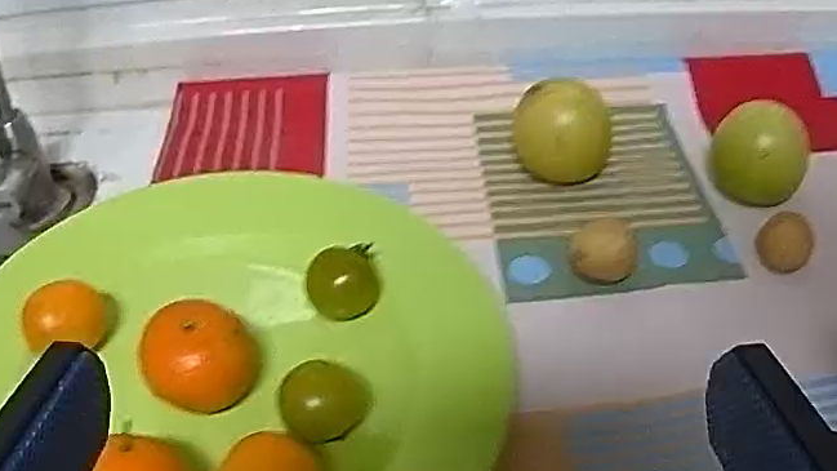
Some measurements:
the small orange at (197,352) aperture needed (cm) = 4.2
d(the small orange at (197,352), the green plate at (234,243)) (cm) = 8.6
the small orange at (197,352) depth value (cm) = 25.4
